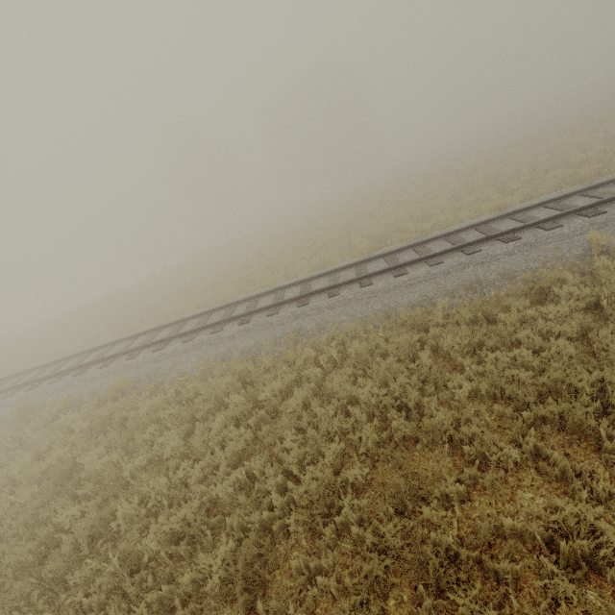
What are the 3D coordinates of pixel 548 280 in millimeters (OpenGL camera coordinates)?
(5296, 603, -6766)

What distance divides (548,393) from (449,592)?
3.44 meters

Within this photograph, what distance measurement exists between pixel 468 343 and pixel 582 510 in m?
3.61

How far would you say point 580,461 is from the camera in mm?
4055

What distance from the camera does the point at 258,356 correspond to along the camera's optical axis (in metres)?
8.96

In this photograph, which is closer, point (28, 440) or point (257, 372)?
point (257, 372)

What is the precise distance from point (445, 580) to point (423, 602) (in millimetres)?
409

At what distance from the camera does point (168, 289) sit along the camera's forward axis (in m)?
21.8

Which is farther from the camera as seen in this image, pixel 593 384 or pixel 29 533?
pixel 29 533

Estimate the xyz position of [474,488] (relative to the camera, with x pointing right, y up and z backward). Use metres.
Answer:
(2.29, -2.49, -4.22)

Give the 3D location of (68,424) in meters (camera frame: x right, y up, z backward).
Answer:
(-7.25, -3.54, -9.34)

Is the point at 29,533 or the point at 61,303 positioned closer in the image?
the point at 29,533

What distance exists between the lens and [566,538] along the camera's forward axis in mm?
3449

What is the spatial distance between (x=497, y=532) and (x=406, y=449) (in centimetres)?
157

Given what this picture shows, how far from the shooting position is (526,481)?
4070 mm

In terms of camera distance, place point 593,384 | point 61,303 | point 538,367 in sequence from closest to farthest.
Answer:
1. point 593,384
2. point 538,367
3. point 61,303

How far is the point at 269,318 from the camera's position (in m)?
10.2

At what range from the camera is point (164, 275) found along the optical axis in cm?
2945

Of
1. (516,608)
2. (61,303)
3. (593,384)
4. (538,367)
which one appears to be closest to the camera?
(516,608)

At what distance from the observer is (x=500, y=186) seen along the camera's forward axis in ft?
50.6
